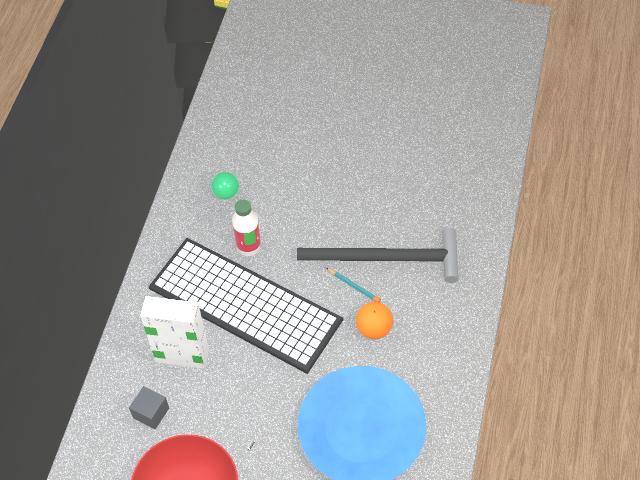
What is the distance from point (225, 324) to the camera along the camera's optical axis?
2055 mm

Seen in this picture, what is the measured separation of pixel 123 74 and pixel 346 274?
87.3 centimetres

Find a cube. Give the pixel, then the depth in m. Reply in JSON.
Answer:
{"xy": [149, 407], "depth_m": 1.932}

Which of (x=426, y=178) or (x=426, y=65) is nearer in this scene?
(x=426, y=178)

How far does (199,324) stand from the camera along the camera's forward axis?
75.78 inches

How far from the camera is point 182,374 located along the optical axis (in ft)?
6.62

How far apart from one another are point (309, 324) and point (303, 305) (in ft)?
0.13

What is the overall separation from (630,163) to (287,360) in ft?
5.53

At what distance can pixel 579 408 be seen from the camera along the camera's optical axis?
2877 mm

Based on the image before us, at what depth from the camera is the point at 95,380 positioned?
2.02m

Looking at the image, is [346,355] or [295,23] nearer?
[346,355]

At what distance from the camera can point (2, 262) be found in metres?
2.16

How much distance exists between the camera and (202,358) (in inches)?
78.24

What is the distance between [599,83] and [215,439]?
2042mm

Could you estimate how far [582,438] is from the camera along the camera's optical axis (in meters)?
2.83

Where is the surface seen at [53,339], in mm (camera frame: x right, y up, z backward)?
(-611, -228, -2510)

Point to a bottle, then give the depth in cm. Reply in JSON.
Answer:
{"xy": [246, 228], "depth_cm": 206.9}

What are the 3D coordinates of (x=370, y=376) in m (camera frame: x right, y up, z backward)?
(0.092, -0.248, -1.990)

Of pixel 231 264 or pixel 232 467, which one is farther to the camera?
pixel 231 264
